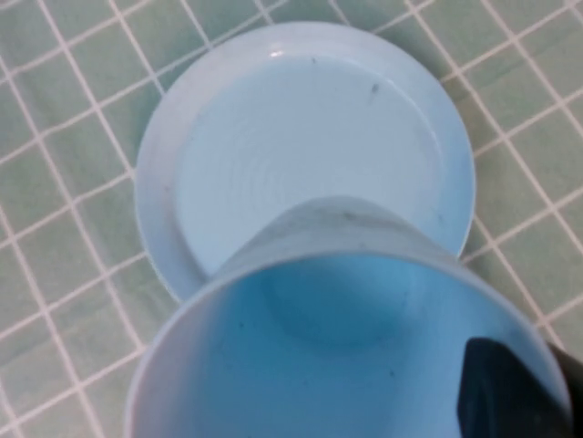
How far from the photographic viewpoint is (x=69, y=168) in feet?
1.138

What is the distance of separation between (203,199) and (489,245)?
0.172 meters

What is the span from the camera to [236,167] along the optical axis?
33.5cm

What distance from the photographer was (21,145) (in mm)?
353

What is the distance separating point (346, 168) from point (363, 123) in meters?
0.030

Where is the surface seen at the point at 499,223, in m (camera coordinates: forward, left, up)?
(0.327, -0.127, 0.001)

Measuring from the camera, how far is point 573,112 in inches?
13.25

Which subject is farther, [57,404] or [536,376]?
[57,404]

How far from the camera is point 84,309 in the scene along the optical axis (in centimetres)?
33.2

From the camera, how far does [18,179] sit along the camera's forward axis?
35.0cm

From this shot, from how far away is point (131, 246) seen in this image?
13.18 inches

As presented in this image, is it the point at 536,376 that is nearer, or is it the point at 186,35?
the point at 536,376

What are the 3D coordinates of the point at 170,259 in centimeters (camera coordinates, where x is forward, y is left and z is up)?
(32.7, 6.7, -2.0)

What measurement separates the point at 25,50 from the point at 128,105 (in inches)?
3.25

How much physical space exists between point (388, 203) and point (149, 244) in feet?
0.471

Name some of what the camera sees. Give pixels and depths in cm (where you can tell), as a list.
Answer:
- cup (320, 338)
- plate (301, 127): 33.7 cm

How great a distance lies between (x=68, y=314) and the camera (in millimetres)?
332
